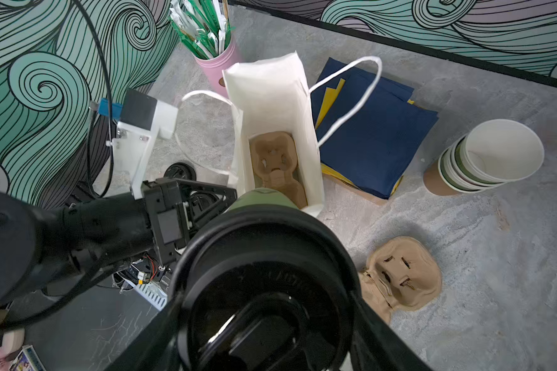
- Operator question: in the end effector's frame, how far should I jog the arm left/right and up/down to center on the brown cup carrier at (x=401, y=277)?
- right by 26.9 centimeters, then down by 24.9 centimeters
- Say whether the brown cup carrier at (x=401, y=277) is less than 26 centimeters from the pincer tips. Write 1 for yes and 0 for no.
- 0
